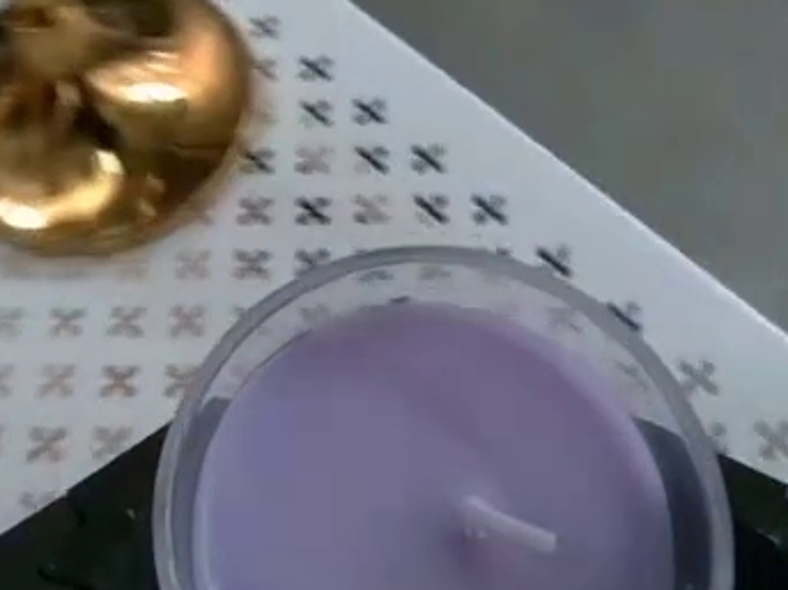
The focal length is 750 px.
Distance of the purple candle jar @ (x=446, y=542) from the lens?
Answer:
approximately 72 millimeters
